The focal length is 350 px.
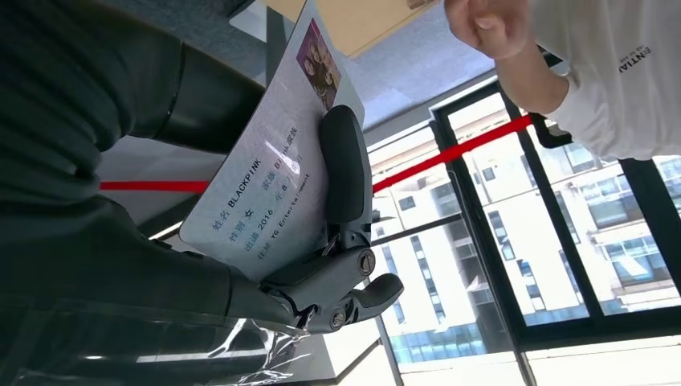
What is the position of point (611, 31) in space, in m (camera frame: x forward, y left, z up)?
(0.687, -0.547, 0.333)

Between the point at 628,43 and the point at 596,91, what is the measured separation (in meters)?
0.100

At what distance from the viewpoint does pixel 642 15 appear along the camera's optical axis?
2.166 ft

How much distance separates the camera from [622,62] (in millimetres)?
691

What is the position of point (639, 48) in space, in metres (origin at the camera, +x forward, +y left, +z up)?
(0.673, -0.590, 0.292)

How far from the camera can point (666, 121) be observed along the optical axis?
67.8cm

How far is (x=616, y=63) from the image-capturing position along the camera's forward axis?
0.693 metres

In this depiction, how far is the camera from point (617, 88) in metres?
0.698

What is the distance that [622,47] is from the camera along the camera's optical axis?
0.687 metres

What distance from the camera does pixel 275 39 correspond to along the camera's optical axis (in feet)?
4.274

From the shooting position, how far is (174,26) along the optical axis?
132.7 cm

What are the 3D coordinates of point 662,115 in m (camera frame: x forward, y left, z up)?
(0.678, -0.638, 0.162)

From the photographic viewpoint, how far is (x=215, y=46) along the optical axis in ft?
4.958
